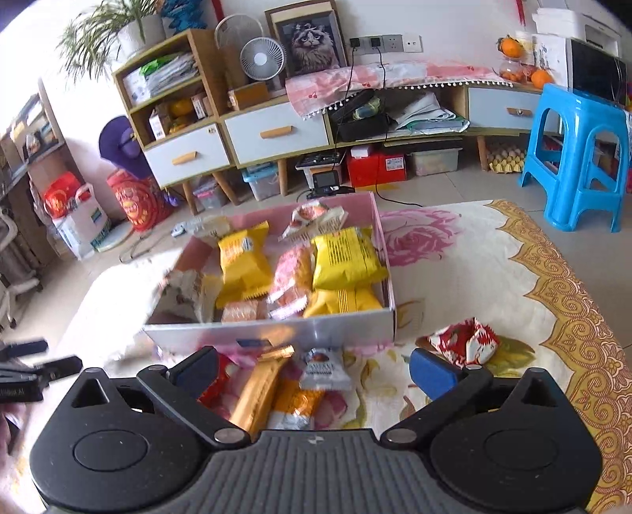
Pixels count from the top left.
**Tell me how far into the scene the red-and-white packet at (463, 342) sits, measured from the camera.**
Approximately 20.9 cm.

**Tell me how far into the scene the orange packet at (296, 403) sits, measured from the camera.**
Approximately 21.3 cm.

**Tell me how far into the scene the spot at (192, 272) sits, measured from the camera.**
Approximately 30.7 cm.

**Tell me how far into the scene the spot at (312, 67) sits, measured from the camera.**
Approximately 99.7 cm.

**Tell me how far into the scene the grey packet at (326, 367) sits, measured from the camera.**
Approximately 22.1 cm.

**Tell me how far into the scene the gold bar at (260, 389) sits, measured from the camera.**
Approximately 21.8 cm.

